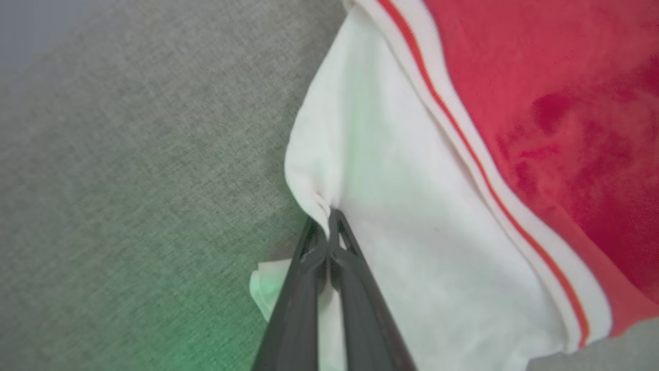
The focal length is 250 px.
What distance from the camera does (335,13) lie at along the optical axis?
107mm

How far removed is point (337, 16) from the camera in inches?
4.21
